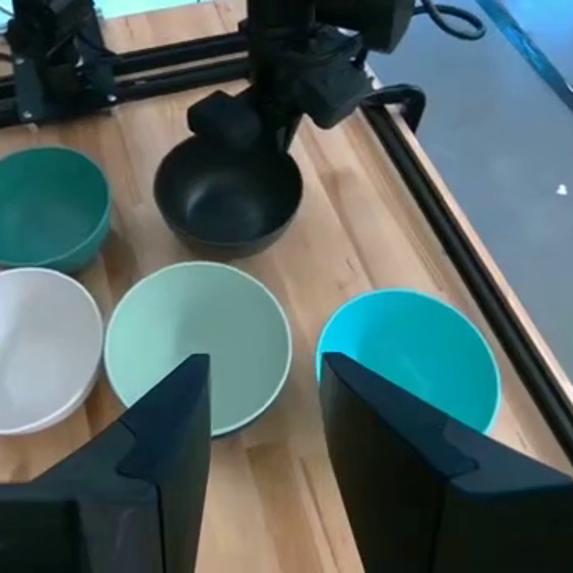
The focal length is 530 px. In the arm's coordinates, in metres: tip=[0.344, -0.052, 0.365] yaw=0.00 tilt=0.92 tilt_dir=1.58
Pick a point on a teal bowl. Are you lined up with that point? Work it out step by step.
Teal bowl: pixel (410, 357)
Spot straight below the gripper: (242, 553)
Gap right in the image: about 0.160 m
Gap up in the image: about 0.162 m
Image right, in the arm's axes = (cos(yaw), sin(yaw)) = (cos(0.00), sin(0.00)) = (1.000, 0.000)
Image up, in the arm's axes = (-sin(yaw), cos(yaw)) = (0.000, 1.000)
Move = gap right * image right + gap up * image up = 0.160 * (1.000, 0.000) + 0.162 * (0.000, 1.000) = (0.160, 0.162) m
New position = tip + move = (0.344, -0.052) + (0.160, 0.162) = (0.504, 0.110) m
Length of the move = sqrt(0.160^2 + 0.162^2) = 0.228 m
Lined up (within 0.02 m)? 0.228 >= 0.02, so no
